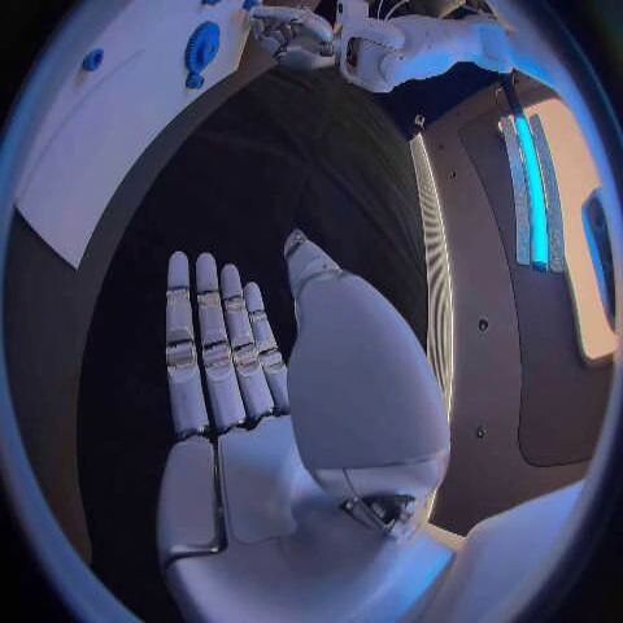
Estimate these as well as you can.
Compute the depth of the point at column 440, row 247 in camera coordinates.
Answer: It's about 125.3 centimetres away.
